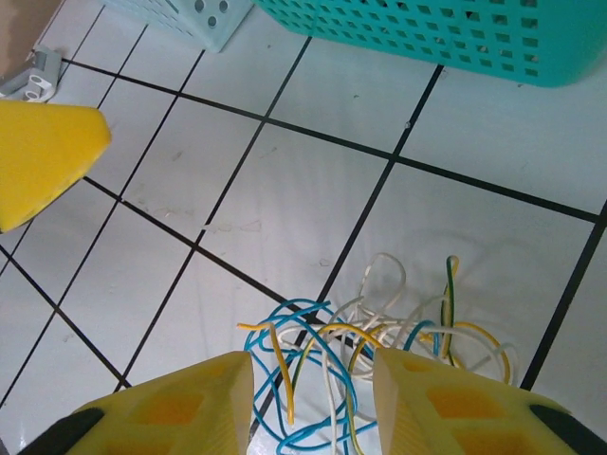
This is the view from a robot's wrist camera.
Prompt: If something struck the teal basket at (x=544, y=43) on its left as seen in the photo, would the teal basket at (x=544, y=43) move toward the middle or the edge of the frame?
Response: The edge

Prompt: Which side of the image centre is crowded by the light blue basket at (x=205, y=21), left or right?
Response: Left

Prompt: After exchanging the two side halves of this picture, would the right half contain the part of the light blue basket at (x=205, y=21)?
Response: Yes

